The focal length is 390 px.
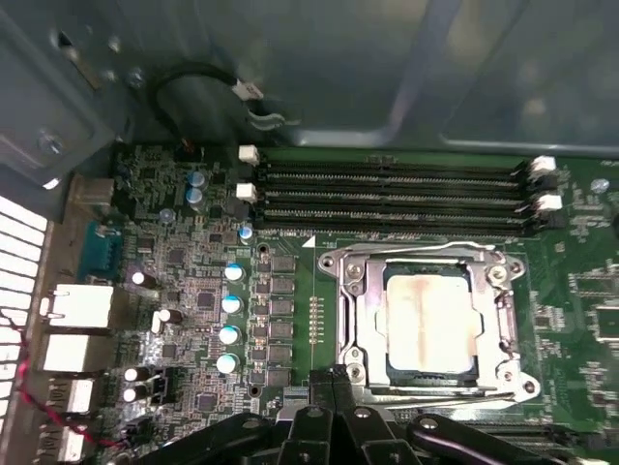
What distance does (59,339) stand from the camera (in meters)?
0.150

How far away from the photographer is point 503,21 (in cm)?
12.7

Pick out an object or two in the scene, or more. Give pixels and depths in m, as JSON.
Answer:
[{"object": "cpu", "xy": [432, 324], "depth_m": 0.175}]

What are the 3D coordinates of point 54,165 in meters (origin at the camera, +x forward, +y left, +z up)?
(0.139, 0.093, 0.026)

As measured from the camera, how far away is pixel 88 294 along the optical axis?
0.154 meters

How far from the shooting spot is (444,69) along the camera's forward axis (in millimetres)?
150

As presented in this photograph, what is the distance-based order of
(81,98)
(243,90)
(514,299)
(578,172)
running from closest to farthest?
(81,98) → (243,90) → (514,299) → (578,172)

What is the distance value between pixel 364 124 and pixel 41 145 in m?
0.137

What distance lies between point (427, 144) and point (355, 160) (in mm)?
40

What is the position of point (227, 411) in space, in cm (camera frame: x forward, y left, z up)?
(17.0, 3.6, -7.8)

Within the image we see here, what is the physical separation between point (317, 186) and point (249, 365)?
0.306 ft

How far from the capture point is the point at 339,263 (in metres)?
0.186

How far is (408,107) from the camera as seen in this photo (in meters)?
0.175

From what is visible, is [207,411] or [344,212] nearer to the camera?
[207,411]

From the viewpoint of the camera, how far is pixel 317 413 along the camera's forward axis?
4.28 inches

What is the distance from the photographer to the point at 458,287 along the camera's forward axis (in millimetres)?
180

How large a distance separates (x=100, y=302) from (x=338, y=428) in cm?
10.6
